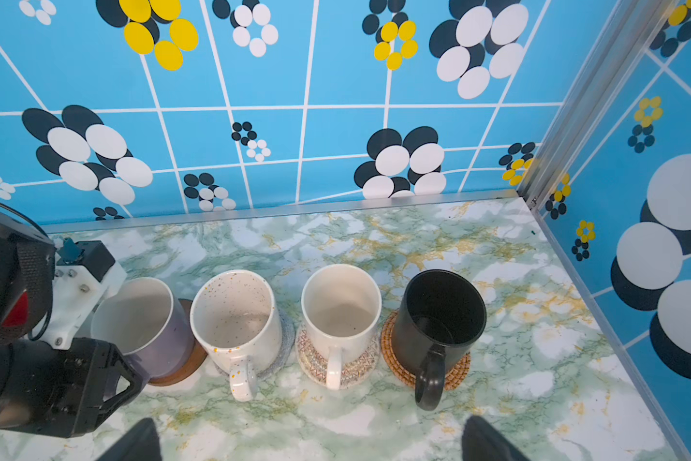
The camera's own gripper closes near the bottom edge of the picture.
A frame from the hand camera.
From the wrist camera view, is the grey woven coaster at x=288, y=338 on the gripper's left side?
yes

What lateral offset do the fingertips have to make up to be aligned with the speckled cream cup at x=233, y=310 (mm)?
90mm to the left

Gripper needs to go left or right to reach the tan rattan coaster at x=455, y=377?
right

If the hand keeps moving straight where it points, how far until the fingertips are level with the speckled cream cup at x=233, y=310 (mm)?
282mm

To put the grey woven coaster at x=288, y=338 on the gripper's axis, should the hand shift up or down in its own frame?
down

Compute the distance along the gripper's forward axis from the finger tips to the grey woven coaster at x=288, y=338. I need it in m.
0.267m

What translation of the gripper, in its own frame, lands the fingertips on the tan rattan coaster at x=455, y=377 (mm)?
179mm to the right; 207mm down; 219mm forward

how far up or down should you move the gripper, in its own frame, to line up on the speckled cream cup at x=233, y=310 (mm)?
165mm down

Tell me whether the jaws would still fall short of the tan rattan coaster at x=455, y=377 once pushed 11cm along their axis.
yes

